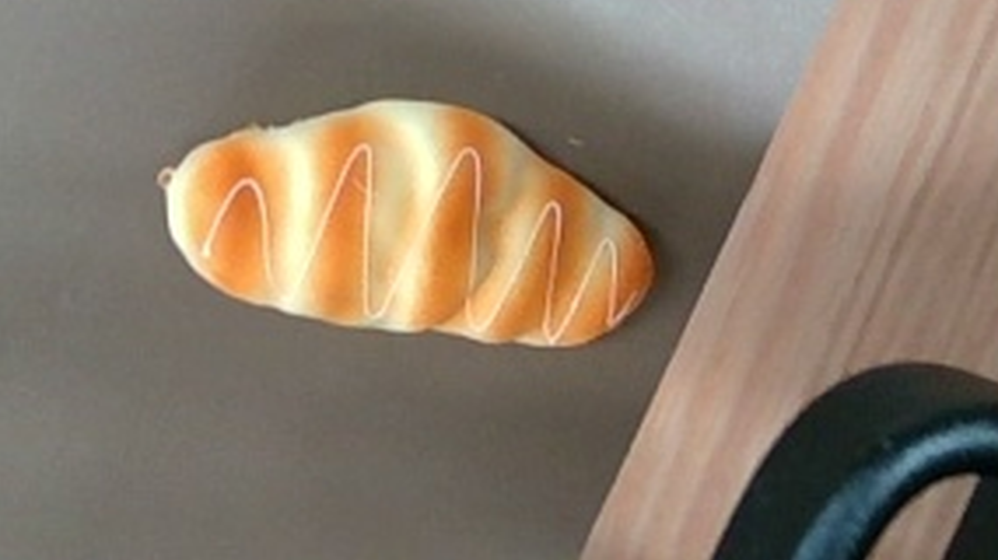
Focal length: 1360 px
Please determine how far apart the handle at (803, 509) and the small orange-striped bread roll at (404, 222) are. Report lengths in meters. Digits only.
0.232
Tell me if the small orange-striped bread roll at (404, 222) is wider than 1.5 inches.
yes
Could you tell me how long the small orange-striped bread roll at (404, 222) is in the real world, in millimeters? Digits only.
136
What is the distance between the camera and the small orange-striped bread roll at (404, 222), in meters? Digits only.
0.347
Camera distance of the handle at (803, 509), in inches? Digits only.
4.7
